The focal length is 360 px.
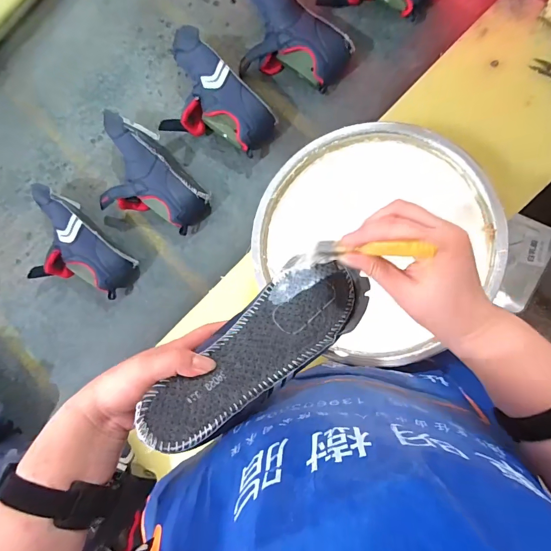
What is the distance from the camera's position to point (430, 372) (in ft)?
1.57

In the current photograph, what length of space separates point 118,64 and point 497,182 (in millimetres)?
770

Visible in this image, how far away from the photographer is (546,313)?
46.41 inches

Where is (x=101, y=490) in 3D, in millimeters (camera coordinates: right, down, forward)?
(-154, 192, 307)

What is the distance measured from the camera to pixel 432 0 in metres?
0.71

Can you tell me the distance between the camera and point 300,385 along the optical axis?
1.206 feet

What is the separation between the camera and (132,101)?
785 mm

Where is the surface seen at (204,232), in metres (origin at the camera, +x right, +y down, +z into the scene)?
(-0.136, -0.077, 0.708)

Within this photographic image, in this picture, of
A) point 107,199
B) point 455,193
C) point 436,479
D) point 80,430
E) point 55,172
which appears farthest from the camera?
point 55,172

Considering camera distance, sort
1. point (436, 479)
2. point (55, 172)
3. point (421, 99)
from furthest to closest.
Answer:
point (55, 172) → point (421, 99) → point (436, 479)

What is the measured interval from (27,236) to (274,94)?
0.59 metres

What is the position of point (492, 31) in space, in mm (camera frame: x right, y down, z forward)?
(361, -399, 631)

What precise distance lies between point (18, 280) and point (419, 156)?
31.09 inches

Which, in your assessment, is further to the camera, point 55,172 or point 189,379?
point 55,172

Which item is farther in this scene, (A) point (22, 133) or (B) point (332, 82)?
(A) point (22, 133)

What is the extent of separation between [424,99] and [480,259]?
12.39 inches

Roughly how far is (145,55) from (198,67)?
0.600 ft

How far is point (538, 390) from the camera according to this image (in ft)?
0.83

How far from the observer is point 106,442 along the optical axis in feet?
1.02

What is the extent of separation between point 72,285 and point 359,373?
61.8cm

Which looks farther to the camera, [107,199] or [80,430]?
[107,199]

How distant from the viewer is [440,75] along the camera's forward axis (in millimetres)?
639

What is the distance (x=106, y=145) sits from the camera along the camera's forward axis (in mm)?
773
